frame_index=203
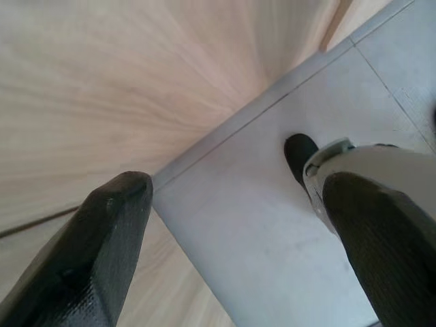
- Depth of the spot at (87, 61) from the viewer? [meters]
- 0.156 m
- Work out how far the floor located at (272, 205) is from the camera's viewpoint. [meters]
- 0.634 m
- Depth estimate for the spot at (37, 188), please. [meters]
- 0.273 m
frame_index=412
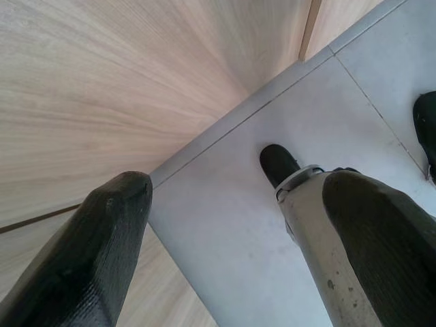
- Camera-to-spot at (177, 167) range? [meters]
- 0.670 m
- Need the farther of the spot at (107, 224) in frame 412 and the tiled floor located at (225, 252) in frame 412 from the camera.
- the tiled floor located at (225, 252) in frame 412
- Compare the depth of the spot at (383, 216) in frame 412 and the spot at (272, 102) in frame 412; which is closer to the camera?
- the spot at (383, 216) in frame 412
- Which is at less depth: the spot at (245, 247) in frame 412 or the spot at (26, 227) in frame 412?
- the spot at (26, 227) in frame 412
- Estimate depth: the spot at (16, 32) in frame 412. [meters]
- 0.135 m
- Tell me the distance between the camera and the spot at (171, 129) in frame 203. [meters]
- 0.397 m
